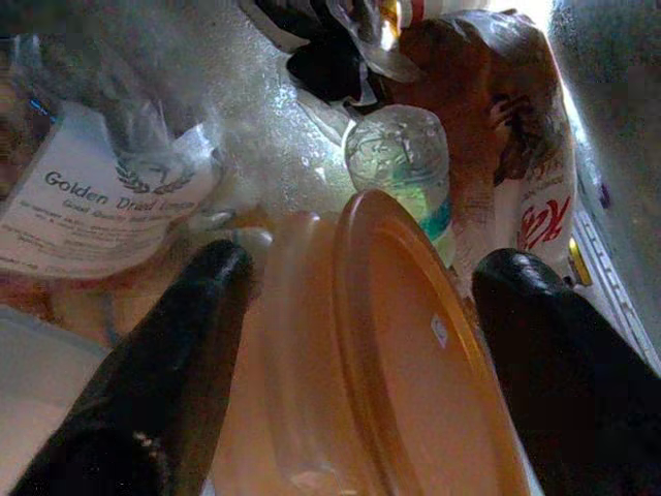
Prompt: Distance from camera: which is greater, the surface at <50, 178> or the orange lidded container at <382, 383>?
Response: The surface at <50, 178>

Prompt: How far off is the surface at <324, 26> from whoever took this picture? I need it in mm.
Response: ~243mm

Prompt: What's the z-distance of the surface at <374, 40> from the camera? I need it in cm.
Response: ~26.1cm

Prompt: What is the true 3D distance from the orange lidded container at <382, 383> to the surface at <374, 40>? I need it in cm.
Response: ~23.6cm

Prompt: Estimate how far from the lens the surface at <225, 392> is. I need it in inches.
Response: ~3.3in

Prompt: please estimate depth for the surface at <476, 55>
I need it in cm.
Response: ~24.5cm

